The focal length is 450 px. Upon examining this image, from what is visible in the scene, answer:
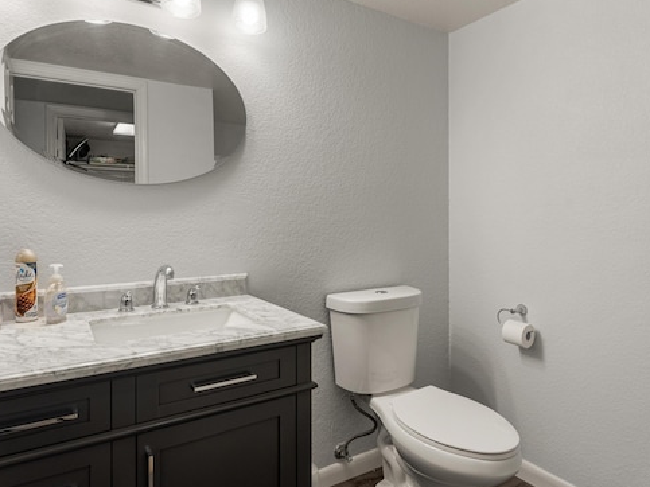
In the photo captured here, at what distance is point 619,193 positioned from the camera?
5.61ft

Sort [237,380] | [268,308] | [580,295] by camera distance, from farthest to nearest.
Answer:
[580,295] > [268,308] > [237,380]

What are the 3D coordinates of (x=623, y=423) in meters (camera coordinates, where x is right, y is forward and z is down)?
(1.12, 1.71, 0.68)

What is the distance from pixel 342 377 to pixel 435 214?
3.20ft

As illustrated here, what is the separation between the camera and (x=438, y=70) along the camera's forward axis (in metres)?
2.34

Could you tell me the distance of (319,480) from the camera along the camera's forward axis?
195cm

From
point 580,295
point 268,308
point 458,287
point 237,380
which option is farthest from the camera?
point 458,287

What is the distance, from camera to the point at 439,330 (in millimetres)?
2374

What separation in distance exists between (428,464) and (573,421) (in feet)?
2.64

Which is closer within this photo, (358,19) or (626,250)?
(626,250)

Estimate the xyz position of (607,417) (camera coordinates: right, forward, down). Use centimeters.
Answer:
(109, 176, 68)

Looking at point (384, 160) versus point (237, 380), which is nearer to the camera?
point (237, 380)

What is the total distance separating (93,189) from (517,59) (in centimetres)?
184

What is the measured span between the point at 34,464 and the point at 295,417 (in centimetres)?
62

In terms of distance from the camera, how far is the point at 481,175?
2.23 meters

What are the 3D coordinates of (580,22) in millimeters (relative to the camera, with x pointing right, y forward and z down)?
(1017, 1816, -881)

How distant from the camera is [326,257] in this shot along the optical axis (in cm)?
199

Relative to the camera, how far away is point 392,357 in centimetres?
189

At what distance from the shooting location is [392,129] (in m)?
2.17

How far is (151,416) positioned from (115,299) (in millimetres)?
573

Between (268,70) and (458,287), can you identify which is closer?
(268,70)

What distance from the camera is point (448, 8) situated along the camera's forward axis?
2.09m

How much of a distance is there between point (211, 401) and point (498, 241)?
1.56 m
